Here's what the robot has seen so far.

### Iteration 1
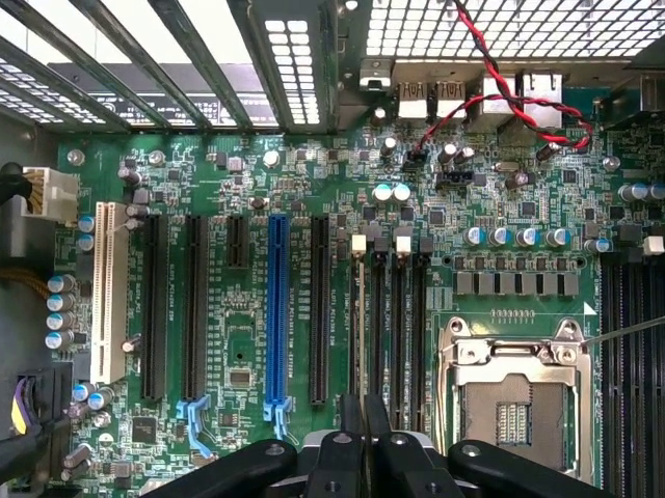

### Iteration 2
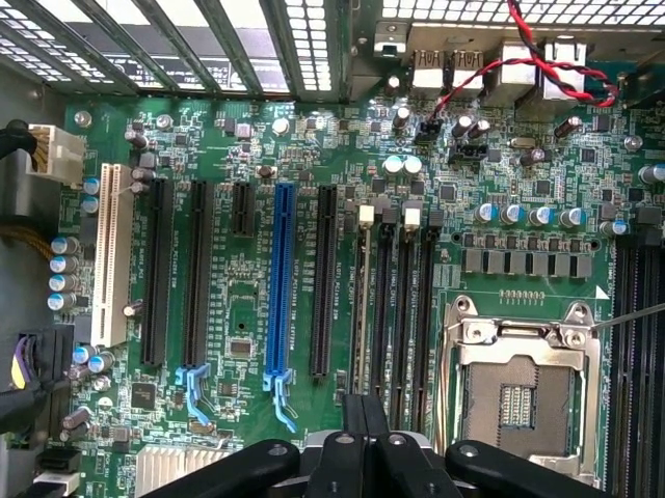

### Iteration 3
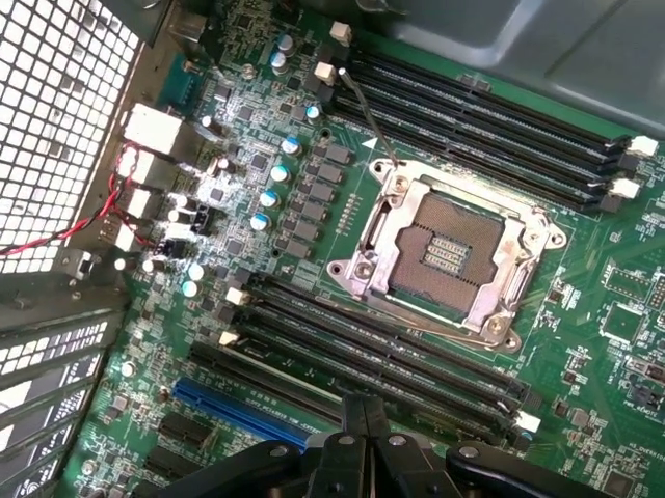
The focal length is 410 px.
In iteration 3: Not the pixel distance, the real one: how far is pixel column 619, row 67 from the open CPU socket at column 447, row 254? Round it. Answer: My estimate is 10 centimetres.
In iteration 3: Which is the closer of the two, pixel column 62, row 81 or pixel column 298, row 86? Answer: I'd say pixel column 62, row 81.
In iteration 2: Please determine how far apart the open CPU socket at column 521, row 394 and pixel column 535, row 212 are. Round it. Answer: They're about 9 centimetres apart.
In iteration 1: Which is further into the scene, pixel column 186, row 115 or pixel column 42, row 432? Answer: Pixel column 186, row 115 is deeper.
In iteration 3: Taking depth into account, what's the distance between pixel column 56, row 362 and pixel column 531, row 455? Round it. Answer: I get 23 centimetres.
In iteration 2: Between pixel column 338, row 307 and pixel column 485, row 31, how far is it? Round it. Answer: That's roughly 14 centimetres.
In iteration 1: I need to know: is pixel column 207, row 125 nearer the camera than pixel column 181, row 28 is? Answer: No
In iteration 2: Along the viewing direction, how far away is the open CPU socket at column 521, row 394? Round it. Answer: The open CPU socket at column 521, row 394 sits about 19 centimetres away.
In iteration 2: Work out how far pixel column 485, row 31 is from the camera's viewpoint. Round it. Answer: 17 centimetres.
